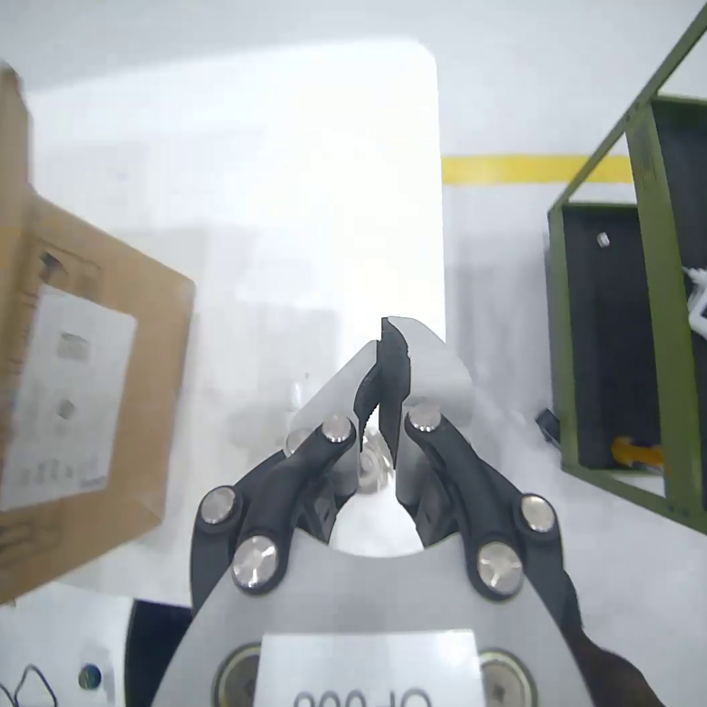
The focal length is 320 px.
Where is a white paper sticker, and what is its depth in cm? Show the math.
Position in the image: (72, 378)
Opposite edges: (50, 500), (87, 300)
Size in the image = sqrt((87 - 50)^2 + (500 - 300)^2) = 203 px
Real size ≈ 12.7 cm
Distance = focal length * real size / size in the image = 320 * 12.7 / 203 = 20.0 cm
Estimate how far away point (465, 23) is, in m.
1.07
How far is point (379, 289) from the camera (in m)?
0.31
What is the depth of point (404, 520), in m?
0.28
